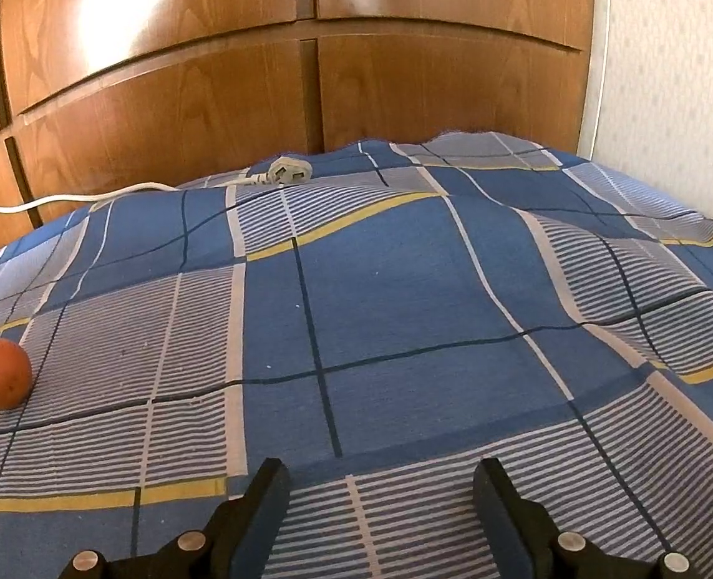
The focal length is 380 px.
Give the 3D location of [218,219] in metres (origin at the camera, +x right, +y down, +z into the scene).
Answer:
(-0.097, -0.052, 0.258)

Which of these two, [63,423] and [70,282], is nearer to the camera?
[63,423]

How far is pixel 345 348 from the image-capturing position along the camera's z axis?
16.6 cm

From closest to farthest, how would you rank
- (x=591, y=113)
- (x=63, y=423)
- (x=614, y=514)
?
(x=614, y=514) → (x=63, y=423) → (x=591, y=113)

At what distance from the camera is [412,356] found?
15.9 cm

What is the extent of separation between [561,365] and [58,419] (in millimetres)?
238

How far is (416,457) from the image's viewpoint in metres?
0.12

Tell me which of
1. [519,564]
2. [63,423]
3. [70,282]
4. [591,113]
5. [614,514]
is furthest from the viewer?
[591,113]

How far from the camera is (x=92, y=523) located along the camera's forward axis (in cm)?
9.6

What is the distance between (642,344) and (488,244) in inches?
3.99

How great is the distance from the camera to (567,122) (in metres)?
0.47

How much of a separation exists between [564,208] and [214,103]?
0.37 metres

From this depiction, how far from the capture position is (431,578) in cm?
8.3

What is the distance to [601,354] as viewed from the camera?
0.15m

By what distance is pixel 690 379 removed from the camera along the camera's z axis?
135 mm

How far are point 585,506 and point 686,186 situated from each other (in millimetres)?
450

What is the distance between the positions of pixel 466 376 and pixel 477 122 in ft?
1.37

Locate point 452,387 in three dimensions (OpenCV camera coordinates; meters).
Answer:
(0.038, 0.038, 0.143)

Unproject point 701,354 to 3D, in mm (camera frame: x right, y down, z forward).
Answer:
(185, 24, 143)

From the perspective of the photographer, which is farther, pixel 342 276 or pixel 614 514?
pixel 342 276

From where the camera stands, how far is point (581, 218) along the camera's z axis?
0.28 metres

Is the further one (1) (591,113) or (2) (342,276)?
(1) (591,113)

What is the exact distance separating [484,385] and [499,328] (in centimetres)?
3.9
